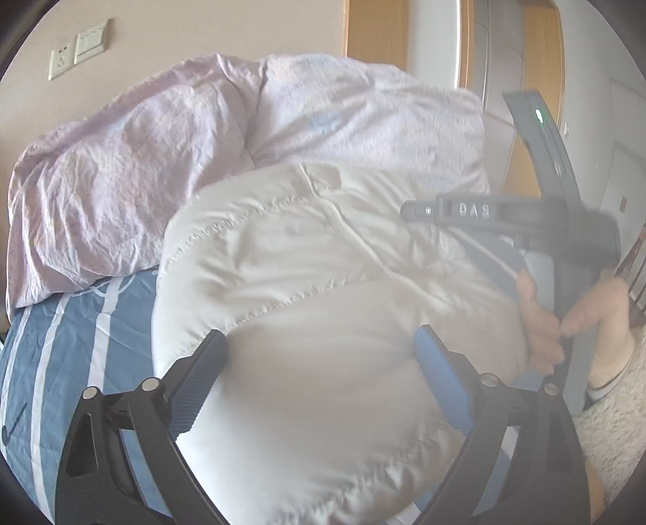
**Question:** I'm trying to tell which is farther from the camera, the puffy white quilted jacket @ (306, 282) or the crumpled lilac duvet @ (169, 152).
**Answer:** The farther one is the crumpled lilac duvet.

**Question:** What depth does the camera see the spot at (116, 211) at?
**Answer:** I'd estimate 0.26 m.

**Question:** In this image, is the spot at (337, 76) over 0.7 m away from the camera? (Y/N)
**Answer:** N

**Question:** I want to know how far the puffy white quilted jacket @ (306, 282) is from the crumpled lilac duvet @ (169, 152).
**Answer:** ~0.31 m

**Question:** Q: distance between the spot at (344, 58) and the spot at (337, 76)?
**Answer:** 0.04 m or so.

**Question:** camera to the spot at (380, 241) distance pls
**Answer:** Depth: 0.18 m.

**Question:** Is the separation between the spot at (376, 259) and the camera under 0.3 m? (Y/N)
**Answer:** Y

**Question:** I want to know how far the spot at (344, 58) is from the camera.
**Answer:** The camera is 0.33 m from the spot at (344, 58).

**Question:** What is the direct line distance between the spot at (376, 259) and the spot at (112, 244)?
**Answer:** 0.36 m

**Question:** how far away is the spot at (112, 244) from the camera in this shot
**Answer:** About 0.27 m from the camera.

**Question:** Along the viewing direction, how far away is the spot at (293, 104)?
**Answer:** Roughly 0.34 m.

